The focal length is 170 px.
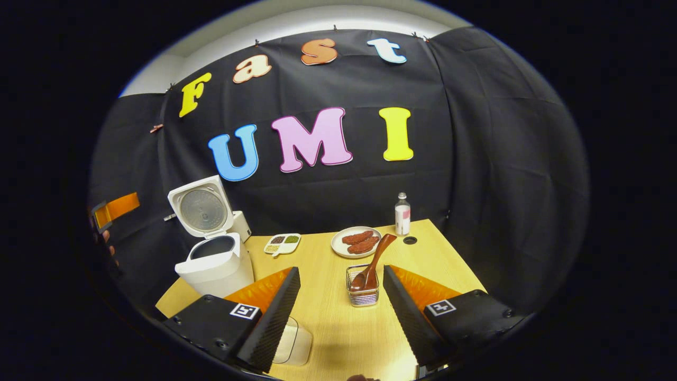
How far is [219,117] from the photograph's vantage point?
0.658 m

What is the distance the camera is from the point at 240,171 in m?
0.766

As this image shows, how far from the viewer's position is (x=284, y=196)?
825mm

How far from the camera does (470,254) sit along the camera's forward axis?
2.333 feet

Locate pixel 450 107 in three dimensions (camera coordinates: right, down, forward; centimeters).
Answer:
(62.3, -55.4, 68.4)

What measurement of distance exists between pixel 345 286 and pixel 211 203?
545 millimetres

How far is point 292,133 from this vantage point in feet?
2.383

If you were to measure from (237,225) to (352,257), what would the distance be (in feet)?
1.841

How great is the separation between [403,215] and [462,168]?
514 millimetres

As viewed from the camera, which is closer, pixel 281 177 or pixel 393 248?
pixel 393 248

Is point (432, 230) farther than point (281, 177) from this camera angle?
No

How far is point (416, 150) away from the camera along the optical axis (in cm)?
76.4

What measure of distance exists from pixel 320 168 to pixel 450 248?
673 mm

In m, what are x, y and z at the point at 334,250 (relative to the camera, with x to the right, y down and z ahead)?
(-0.021, 0.243, 0.619)

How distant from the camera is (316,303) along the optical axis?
0.370 meters

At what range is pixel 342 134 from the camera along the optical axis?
735 mm

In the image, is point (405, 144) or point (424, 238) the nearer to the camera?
point (424, 238)

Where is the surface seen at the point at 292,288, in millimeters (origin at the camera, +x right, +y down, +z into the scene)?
(-37, 85, 113)

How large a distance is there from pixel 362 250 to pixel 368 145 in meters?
0.518

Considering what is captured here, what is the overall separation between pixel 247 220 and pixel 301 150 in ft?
1.792

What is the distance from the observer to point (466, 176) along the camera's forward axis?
0.721 m
